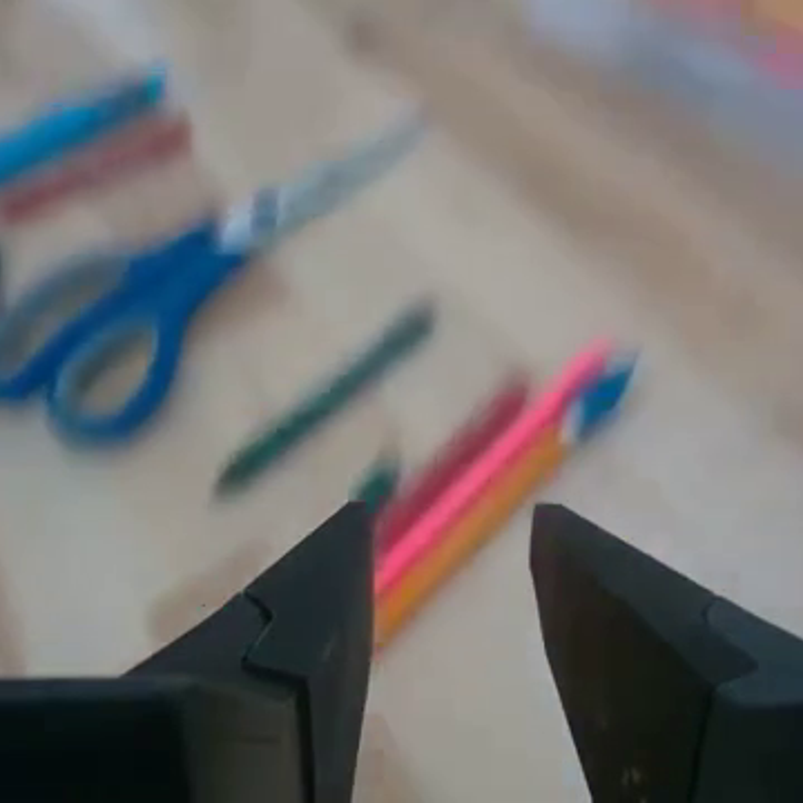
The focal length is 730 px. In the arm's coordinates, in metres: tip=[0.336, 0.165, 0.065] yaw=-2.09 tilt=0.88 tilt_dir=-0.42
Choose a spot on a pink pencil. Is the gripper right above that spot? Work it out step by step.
Pink pencil: at (585, 369)
Spot straight below the gripper: (467, 647)
Error right in the image ~ 0.039 m
Error up in the image ~ 0.080 m
Image right, in the arm's axes = (cos(yaw), sin(yaw)) = (cos(-2.09), sin(-2.09)) = (-0.496, -0.868)
Image up, in the arm's axes = (-sin(yaw), cos(yaw)) = (0.868, -0.496)
Move = error right * image right + error up * image up = 0.039 * (-0.496, -0.868) + 0.080 * (0.868, -0.496) = (0.050, -0.074) m
New position = tip + move = (0.336, 0.165) + (0.050, -0.074) = (0.386, 0.091) m
Length of the move = sqrt(0.050**2 + (-0.074)**2) = 0.089 m
Lined up (within 0.02 m)? 0.089 >= 0.02, so no
